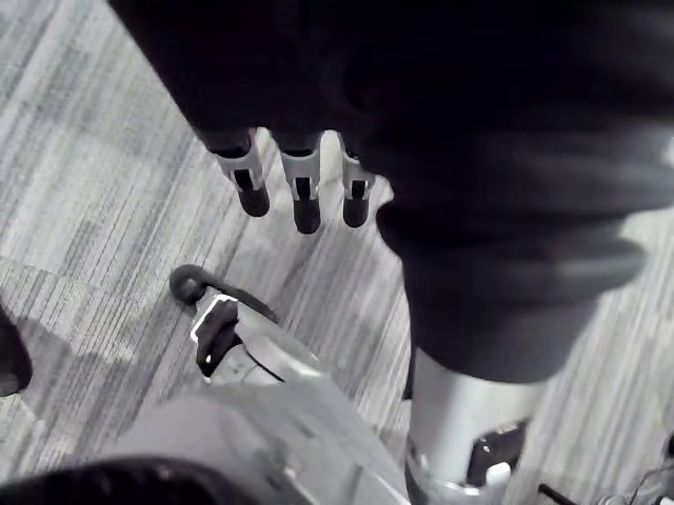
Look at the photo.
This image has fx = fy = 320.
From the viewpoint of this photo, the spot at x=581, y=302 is 7 cm away.
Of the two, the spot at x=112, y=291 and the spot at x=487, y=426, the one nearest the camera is the spot at x=487, y=426.
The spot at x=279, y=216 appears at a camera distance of 55 cm.
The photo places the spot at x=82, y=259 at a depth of 48 cm.
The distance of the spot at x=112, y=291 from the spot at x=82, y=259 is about 6 cm.
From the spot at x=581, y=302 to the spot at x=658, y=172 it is 3 cm.
